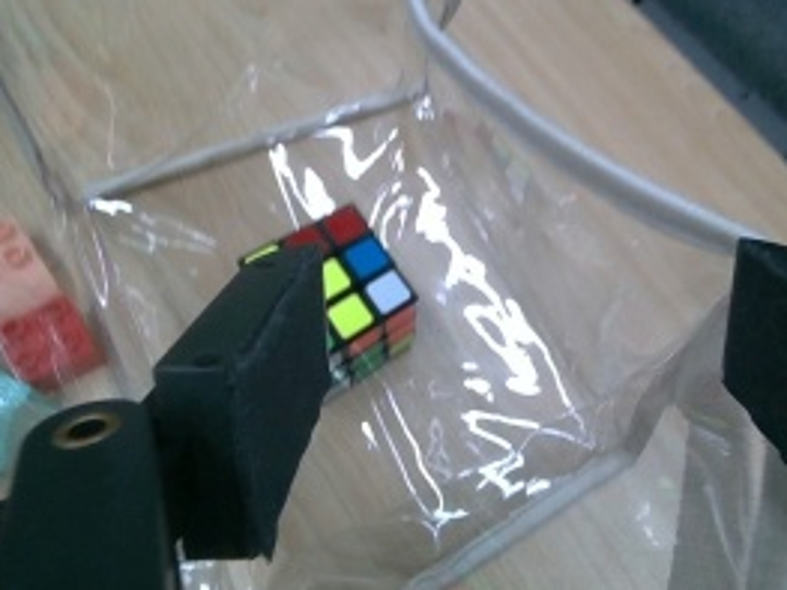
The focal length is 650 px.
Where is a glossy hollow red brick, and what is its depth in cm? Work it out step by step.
Location: (52, 354)
Edge pixels: (31, 313), (65, 380)
Span in the image = sqrt((65 - 31)^2 + (380 - 313)^2) = 75 px
Actual span ≈ 3.2 cm
Depth = focal length * actual span / span in the image = 650 * 3.2 / 75 = 27.7 cm
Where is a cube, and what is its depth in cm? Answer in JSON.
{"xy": [369, 295], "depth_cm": 26.8}
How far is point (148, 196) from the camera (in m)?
0.336
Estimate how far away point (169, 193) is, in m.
0.339
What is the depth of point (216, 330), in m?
0.074
